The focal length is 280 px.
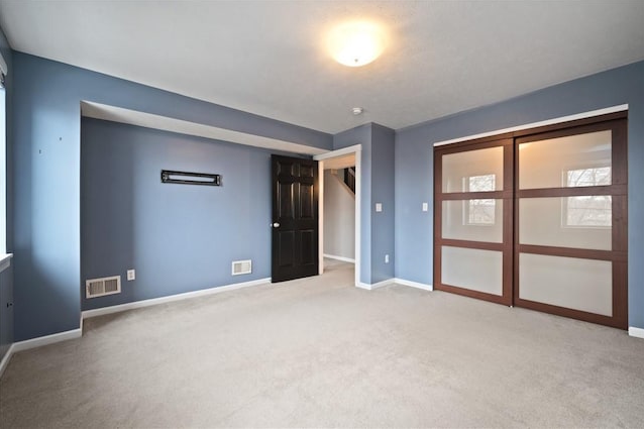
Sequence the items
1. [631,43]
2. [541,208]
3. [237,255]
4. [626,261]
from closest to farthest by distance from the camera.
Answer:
[631,43]
[626,261]
[541,208]
[237,255]

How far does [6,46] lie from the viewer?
2.21 meters

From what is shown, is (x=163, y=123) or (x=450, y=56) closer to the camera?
(x=450, y=56)

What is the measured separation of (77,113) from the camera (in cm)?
259

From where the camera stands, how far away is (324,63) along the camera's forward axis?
2.52 m

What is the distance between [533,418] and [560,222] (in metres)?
2.36

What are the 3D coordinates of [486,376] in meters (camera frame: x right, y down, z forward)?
(1.16, 1.14, 1.97)

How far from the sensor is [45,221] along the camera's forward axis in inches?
97.5

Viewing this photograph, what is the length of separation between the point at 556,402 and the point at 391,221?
3.07 meters

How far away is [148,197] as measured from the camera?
3.49 m

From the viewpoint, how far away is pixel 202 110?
3.35 metres

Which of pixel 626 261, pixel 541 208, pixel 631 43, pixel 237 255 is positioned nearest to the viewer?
pixel 631 43

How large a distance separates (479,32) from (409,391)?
8.56 feet

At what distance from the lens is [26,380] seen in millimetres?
1933

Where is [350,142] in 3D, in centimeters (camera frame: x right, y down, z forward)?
(47, -117, 455)

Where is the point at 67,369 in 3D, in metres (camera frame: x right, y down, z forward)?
(-1.88, 1.14, 2.05)

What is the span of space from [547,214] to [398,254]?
204cm

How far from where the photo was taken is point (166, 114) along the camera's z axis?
3.09 meters

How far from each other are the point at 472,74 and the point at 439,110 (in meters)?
0.99

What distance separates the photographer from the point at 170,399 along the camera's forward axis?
5.65 ft

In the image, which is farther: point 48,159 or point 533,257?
point 533,257

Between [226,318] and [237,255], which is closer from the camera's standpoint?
[226,318]

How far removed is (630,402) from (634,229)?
173 cm
